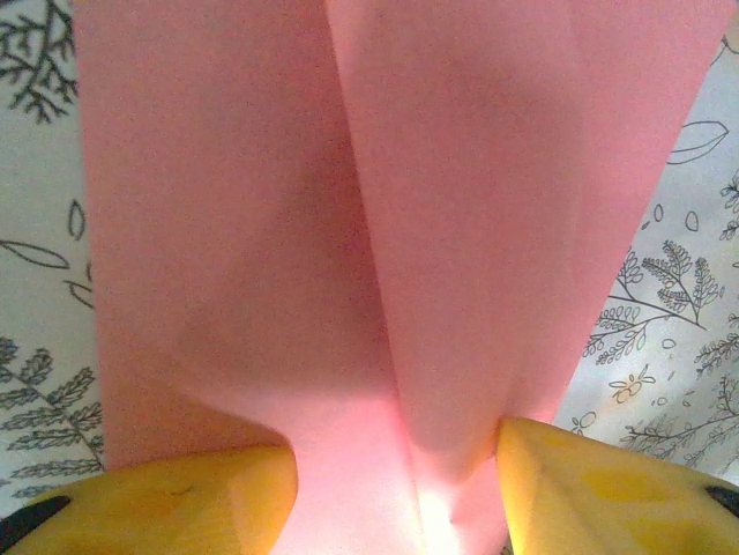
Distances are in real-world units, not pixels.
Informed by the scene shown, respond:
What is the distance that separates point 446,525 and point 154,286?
0.297ft

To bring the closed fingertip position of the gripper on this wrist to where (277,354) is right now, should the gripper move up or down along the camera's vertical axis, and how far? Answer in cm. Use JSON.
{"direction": "up", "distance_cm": 2.1}

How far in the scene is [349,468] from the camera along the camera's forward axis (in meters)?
0.09

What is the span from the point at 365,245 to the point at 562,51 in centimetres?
4.4

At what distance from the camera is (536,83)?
71mm

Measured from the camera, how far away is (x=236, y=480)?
72mm

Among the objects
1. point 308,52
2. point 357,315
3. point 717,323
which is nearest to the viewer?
point 308,52

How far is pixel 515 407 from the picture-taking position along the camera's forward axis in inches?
3.98

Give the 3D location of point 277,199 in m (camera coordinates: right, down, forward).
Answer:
(-0.014, -0.011, 0.065)

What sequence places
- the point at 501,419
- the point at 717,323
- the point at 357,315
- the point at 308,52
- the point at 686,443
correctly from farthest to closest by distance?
the point at 686,443 → the point at 717,323 → the point at 501,419 → the point at 357,315 → the point at 308,52

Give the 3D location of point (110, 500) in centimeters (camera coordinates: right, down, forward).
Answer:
(-3.8, 3.2, 6.4)

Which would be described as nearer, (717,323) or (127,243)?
(127,243)

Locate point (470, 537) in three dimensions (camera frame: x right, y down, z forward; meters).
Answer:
(0.025, 0.067, 0.116)

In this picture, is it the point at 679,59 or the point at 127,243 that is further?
the point at 679,59

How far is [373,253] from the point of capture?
7.5cm

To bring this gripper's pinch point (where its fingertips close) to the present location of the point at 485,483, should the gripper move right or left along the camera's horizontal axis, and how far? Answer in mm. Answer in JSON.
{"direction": "right", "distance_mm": 25}

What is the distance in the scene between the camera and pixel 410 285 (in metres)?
0.08

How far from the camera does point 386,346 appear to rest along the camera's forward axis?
0.276 ft

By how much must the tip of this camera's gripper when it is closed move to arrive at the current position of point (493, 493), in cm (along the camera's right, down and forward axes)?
(2.8, 1.9, 1.7)

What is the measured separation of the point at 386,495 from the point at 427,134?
7.9cm

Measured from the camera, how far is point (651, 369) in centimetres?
12.4

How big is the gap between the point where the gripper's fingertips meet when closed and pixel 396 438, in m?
0.004

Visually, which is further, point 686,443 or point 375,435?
point 686,443

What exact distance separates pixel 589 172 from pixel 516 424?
5.0 centimetres

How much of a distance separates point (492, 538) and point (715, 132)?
4.38 inches

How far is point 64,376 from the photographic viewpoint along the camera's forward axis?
0.213 ft
